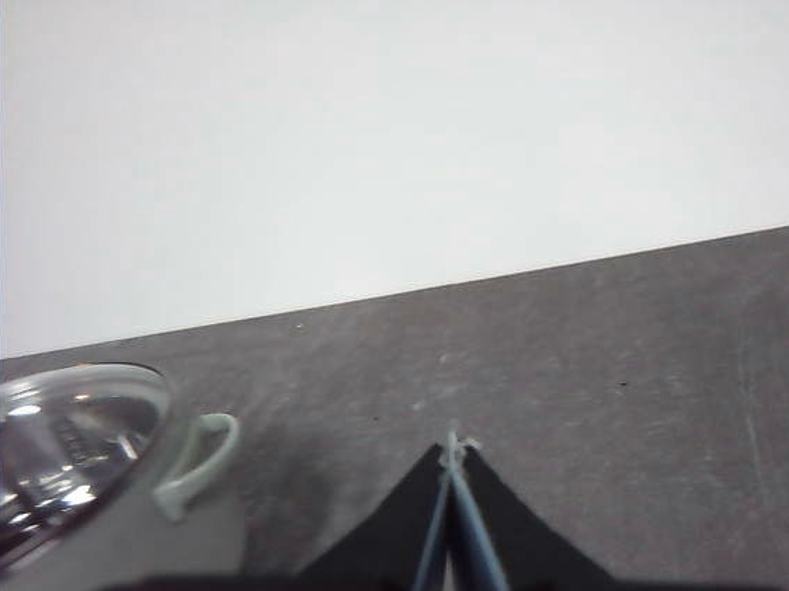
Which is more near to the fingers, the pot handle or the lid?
the pot handle
